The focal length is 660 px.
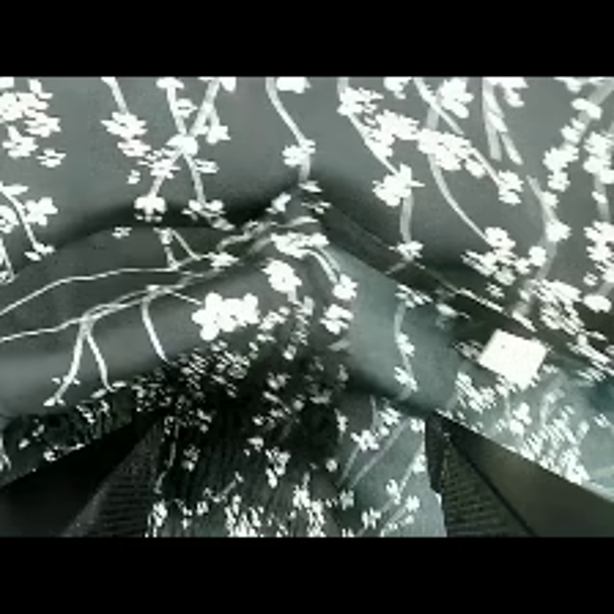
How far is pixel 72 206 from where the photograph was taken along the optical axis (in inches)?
6.74

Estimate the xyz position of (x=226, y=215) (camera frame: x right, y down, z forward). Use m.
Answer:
(-0.016, -0.028, 0.180)

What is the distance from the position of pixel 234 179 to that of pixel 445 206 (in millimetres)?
64

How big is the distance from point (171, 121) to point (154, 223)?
27 mm

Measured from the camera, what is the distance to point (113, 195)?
0.566ft

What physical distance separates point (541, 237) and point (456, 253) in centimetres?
2.9

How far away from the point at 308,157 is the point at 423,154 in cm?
3.4

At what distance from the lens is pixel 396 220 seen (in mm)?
193

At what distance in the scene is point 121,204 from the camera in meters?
0.174

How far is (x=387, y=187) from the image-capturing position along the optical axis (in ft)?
0.620

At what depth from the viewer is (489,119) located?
19.0 cm

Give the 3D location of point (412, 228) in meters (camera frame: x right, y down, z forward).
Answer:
(0.037, -0.027, 0.195)

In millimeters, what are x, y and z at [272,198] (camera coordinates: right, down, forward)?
(-4, -33, 181)

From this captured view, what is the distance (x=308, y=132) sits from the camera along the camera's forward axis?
17.7 cm

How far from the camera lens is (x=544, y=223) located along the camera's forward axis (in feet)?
0.675

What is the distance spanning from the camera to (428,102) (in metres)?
0.183

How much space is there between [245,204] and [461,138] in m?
0.066

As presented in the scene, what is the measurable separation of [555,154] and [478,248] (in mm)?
36
